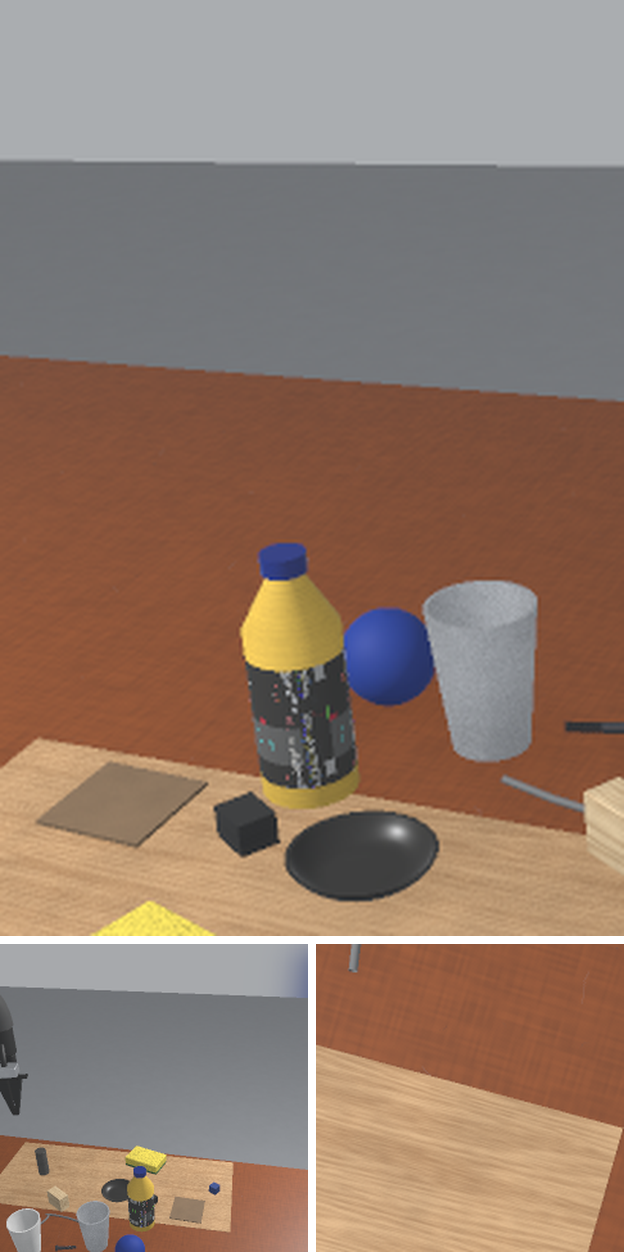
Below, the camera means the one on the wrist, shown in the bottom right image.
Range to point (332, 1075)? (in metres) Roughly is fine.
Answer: About 0.35 m
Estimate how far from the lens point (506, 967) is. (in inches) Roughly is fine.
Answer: About 15 in
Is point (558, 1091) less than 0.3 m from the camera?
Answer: No
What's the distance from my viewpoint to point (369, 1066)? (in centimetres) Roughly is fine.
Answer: About 36 cm
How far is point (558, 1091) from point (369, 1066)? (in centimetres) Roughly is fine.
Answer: About 11 cm
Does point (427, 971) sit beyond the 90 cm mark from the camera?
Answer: No
